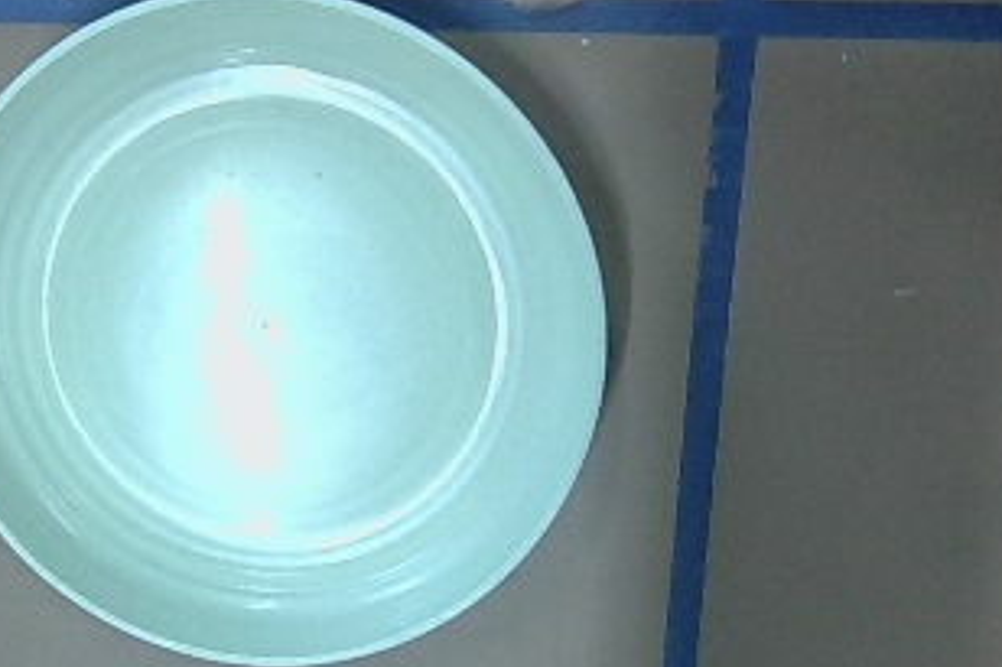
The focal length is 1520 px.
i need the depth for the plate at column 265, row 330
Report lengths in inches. 17.6 inches or so.
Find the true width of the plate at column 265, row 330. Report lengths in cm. About 19.7 centimeters across.
